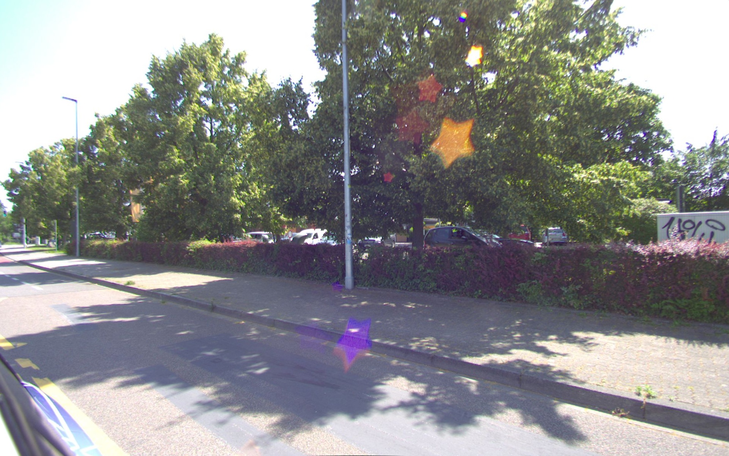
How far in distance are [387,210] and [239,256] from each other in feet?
17.3

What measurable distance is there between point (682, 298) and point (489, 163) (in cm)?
349

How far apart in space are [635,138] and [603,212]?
12502mm

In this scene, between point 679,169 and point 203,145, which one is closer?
point 203,145

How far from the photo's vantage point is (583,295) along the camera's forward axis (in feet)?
20.6

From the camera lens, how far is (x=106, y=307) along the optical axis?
840 cm

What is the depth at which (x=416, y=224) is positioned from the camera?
36.5 feet

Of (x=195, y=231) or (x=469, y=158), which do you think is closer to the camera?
(x=469, y=158)

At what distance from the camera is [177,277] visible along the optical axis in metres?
12.7

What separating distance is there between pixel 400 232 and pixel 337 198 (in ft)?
12.1

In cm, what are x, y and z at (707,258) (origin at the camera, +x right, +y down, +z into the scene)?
(487, 43, 529)

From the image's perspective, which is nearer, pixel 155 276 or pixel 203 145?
pixel 155 276

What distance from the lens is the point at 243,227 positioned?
683 inches

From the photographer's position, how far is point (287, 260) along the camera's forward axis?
10.8 metres

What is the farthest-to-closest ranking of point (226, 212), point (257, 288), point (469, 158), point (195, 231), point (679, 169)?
point (679, 169), point (195, 231), point (226, 212), point (257, 288), point (469, 158)

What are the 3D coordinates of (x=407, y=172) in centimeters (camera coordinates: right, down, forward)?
(121, -132, 945)

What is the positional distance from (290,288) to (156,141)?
12.8m

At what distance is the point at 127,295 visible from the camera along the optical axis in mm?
10232

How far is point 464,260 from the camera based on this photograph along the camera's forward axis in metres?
7.49

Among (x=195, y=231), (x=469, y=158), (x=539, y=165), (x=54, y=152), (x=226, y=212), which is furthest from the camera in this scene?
(x=54, y=152)

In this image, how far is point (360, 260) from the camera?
9.49 meters

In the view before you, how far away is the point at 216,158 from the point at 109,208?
13512 millimetres

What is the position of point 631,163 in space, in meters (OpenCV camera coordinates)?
(6.29, -1.41, 8.73)
